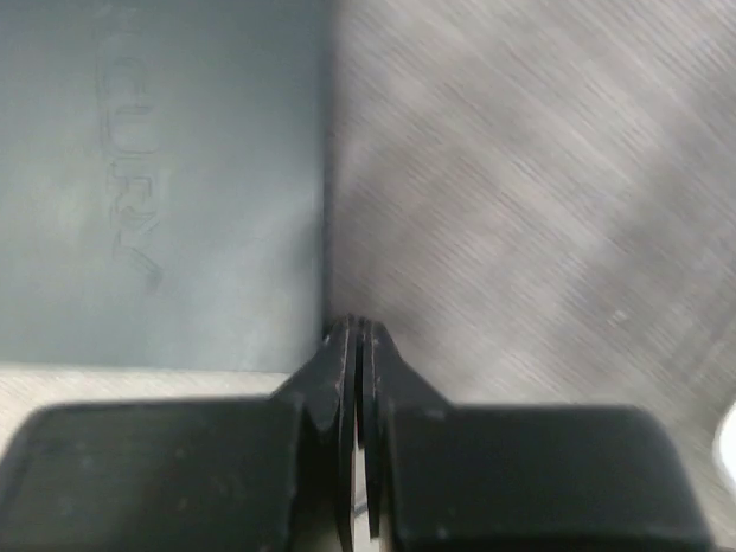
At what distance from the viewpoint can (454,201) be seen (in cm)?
14.5

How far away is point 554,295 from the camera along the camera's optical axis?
0.497ft

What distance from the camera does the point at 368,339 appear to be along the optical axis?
0.406 feet

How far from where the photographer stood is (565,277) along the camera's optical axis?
15.0cm

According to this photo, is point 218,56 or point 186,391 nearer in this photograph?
point 218,56

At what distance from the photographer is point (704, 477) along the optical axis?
165 millimetres

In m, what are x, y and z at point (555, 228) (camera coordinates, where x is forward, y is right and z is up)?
(0.147, 0.060, 0.015)

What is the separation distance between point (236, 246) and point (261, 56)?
0.193 feet

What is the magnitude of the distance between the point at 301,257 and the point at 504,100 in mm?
79

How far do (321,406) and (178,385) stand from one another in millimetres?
99

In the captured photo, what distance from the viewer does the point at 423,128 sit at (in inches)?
5.55

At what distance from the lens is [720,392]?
0.16m

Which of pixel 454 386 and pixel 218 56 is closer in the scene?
pixel 218 56

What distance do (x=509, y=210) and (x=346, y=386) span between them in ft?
0.28

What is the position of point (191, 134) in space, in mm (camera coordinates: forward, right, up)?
(144, -55, 44)

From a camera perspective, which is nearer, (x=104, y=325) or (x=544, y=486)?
(x=544, y=486)

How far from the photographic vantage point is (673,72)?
137 mm
